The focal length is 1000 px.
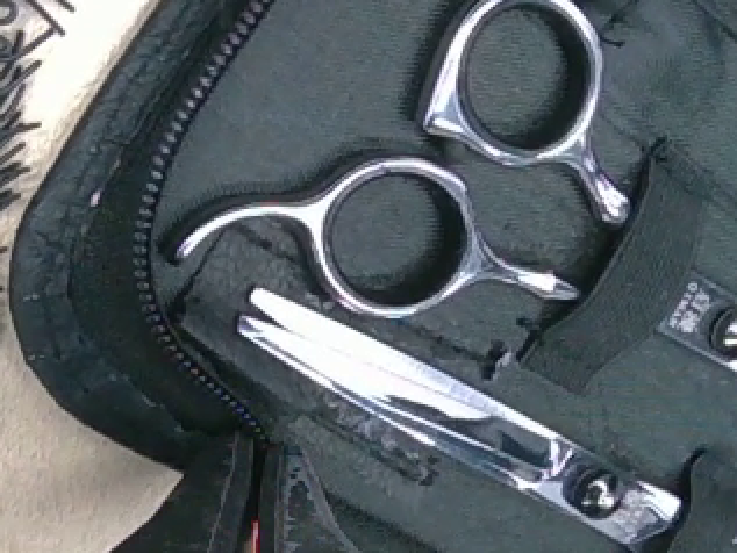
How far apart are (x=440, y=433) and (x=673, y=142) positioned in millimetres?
58

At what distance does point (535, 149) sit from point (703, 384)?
0.06 meters

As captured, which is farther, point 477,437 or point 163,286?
point 477,437

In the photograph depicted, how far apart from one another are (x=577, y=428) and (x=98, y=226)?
0.09 metres

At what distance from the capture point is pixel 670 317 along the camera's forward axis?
0.556 feet

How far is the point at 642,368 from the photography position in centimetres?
17.2

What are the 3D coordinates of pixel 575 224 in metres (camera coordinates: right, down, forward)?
(0.032, -0.008, 0.158)

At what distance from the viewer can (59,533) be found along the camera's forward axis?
14.7 cm

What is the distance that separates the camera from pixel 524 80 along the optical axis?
148 millimetres

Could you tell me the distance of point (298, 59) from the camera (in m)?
0.14

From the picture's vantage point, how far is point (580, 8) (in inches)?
5.76

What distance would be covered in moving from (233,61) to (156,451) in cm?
5.6

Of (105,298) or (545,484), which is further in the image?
(545,484)

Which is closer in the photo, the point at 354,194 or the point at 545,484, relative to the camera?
the point at 354,194

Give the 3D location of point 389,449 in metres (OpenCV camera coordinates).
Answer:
(0.003, 0.027, 0.156)

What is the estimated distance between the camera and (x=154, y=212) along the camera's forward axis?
132 millimetres

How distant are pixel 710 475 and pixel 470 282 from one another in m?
0.07

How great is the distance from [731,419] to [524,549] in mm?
45

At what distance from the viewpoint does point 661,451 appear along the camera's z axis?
0.588 feet

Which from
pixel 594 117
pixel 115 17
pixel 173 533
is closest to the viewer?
pixel 173 533

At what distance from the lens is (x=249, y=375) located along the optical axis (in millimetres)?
143

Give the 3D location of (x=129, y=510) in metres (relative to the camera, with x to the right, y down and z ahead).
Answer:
(-0.037, 0.036, 0.150)

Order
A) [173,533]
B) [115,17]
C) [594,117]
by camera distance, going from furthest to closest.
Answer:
[594,117] > [115,17] > [173,533]
